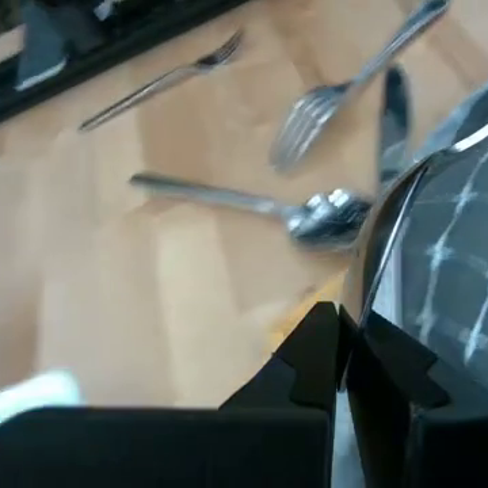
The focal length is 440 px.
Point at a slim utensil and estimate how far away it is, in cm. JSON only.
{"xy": [216, 58], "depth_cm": 39.7}
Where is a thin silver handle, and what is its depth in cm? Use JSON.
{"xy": [172, 187], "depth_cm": 33.1}
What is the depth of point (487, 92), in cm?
26.9
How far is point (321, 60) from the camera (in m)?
0.356
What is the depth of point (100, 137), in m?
0.389
